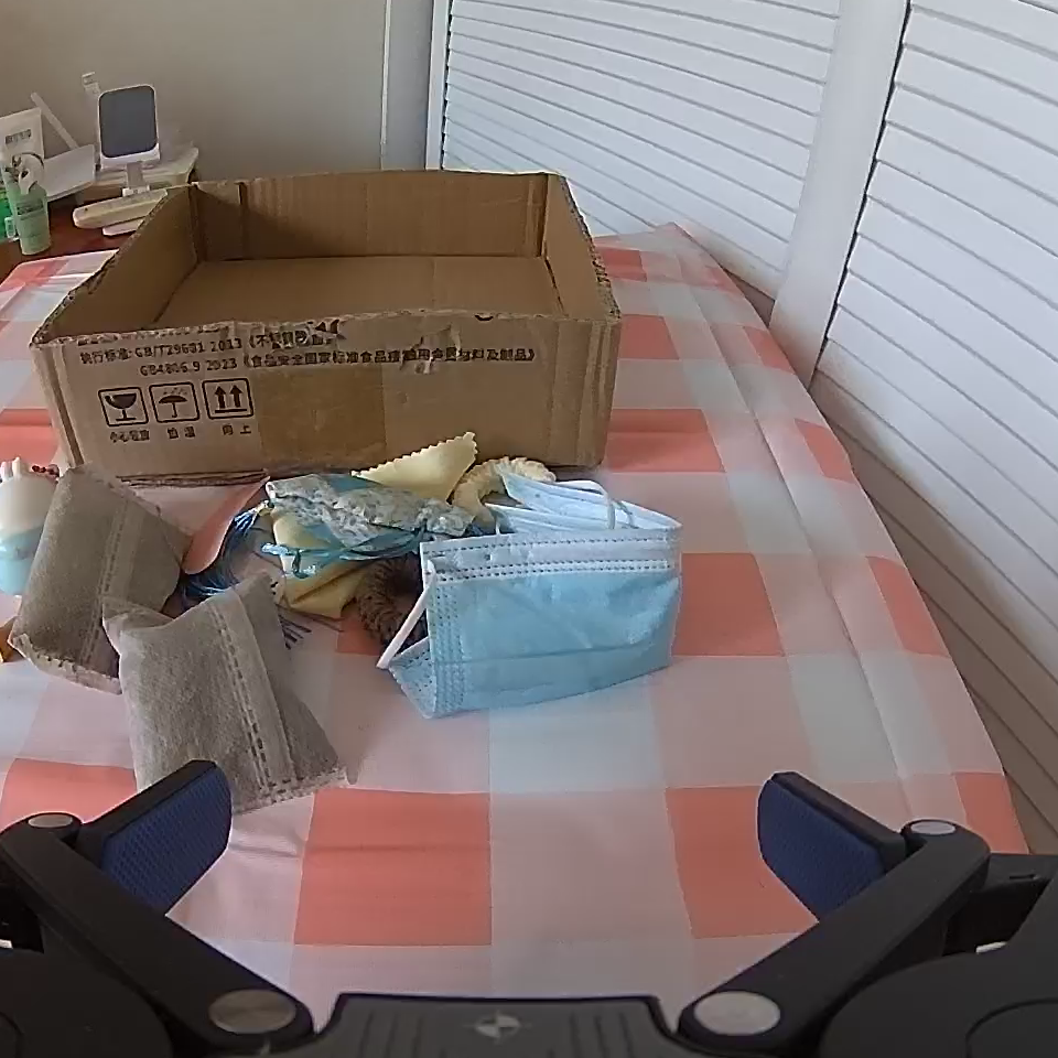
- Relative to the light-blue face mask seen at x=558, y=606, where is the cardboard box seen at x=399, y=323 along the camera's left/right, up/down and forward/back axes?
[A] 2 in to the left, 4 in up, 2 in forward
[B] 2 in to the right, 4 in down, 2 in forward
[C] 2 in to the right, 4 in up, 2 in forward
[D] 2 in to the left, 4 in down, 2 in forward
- [A] 2 in to the left, 4 in up, 2 in forward
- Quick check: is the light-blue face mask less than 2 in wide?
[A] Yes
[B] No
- [B] No
